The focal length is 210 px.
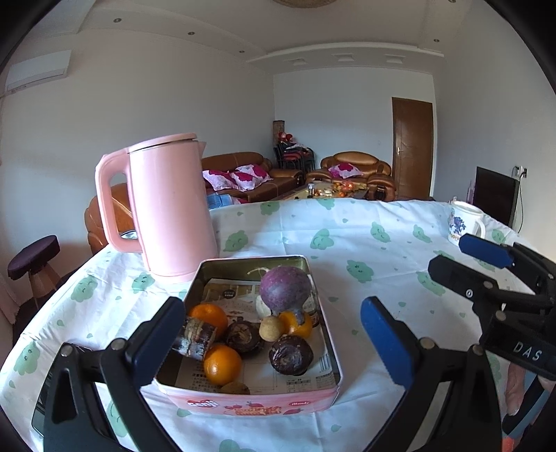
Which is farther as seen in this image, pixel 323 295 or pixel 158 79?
pixel 158 79

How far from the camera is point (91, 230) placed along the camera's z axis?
140.5 cm

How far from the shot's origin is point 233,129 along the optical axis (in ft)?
10.811

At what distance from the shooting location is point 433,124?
282.5 cm

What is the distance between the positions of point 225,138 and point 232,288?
11.257 ft

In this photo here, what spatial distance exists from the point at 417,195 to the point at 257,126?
3540mm

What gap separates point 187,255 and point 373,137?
4370 mm

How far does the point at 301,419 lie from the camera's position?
129 millimetres

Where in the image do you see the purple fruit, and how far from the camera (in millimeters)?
[285,290], 189 millimeters

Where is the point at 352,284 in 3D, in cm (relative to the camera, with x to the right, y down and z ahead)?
(12.0, 7.0, 29.6)

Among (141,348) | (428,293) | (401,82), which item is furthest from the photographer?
(401,82)

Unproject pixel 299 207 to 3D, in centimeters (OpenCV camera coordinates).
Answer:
(6.2, -6.8, 47.3)

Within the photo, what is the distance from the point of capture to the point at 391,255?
363mm

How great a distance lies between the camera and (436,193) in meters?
3.202

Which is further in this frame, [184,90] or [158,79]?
[184,90]

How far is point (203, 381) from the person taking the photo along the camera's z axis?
0.164 metres

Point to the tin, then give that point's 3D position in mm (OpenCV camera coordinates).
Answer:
(323,351), at (53, 116, 191)

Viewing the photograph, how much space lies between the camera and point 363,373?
16.3cm

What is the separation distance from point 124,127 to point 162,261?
94.94 inches
